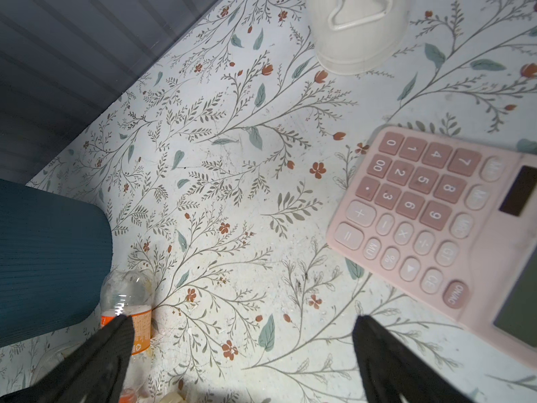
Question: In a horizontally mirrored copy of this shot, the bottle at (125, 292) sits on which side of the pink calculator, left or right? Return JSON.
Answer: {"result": "right"}

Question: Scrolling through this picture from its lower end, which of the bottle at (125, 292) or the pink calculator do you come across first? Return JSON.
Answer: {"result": "the bottle"}

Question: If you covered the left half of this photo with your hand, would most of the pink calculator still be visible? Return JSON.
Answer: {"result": "yes"}

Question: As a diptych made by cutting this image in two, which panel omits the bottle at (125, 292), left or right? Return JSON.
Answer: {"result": "right"}

